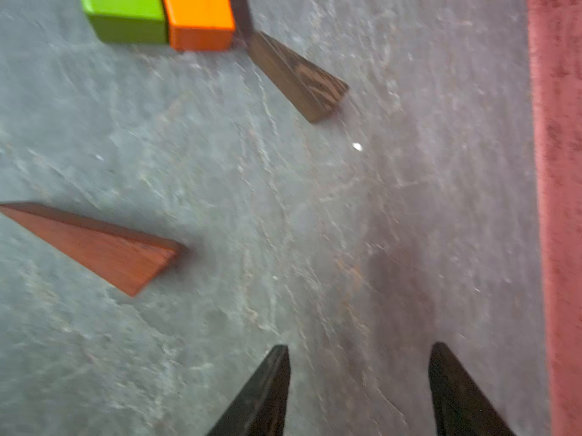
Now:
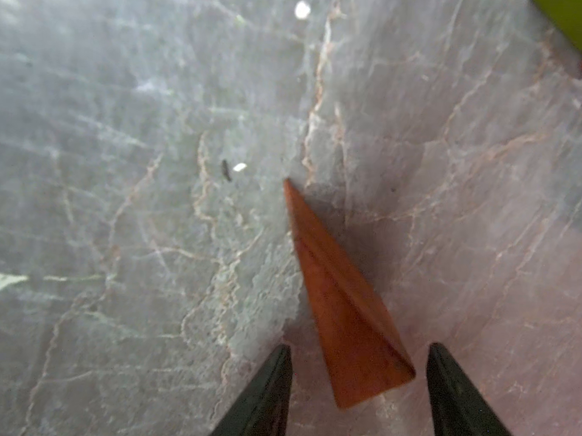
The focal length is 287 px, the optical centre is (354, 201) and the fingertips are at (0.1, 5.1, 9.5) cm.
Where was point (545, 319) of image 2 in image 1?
[334, 188]
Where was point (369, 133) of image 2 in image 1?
[64, 151]
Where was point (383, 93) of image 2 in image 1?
[54, 127]
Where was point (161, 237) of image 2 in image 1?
out of view
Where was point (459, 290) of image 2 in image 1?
[233, 204]
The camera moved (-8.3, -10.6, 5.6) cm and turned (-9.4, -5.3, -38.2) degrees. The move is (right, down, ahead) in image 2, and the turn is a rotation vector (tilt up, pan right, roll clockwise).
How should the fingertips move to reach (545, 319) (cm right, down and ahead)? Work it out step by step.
Match in image 1: (334, 188)
Lens distortion: small
With the camera's turn undone = (334, 188) rotated by (9.4, 5.3, 38.2) degrees = (387, 142)
Shift in y = 142 - 319 = -177 px
Pixels from centre = 142 - 201 = -59 px
Depth = (focal length * move down - pixels from centre * move ahead) / shift = (287 * (-10.6) - (-59) * 5.6) / (-177) = (-3042.2 - (-330.4)) / (-177) = -2711.8 / (-177) = 15.3 cm
Right of the camera: about 10.2 cm
Down from the camera: about 5.9 cm
From the fingertips = (right, down, depth) - fingertips = (10.2, 5.9, 15.3) - (0.1, 5.1, 9.5) = (10.1, 0.8, 5.8) cm
Between the fingers? no
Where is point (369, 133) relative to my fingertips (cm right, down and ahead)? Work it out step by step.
Match in image 1: (64, 151)
Lens distortion: small
With the camera's turn undone = (64, 151) rotated by (9.4, 5.3, 38.2) degrees = (195, -57)
Shift in y = -57 - 133 = -190 px
Pixels from centre = -57 - 201 = -258 px
Depth = (focal length * move down - pixels from centre * move ahead) / shift = (287 * (-10.6) - (-258) * 5.6) / (-190) = (-3042.2 - (-1444.8)) / (-190) = -1597.4 / (-190) = 8.4 cm
Right of the camera = (x - centre x) * depth / focal length = (369 - 354) * 8.4 / 287 = 0.4 cm
Down from the camera = (y - centre y) * depth / focal length = (133 - 201) * 8.4 / 287 = -2.0 cm
From the fingertips = (right, down, depth) - fingertips = (0.4, -2.0, 8.4) - (0.1, 5.1, 9.5) = (0.3, -7.1, -1.1) cm
Between the fingers? no
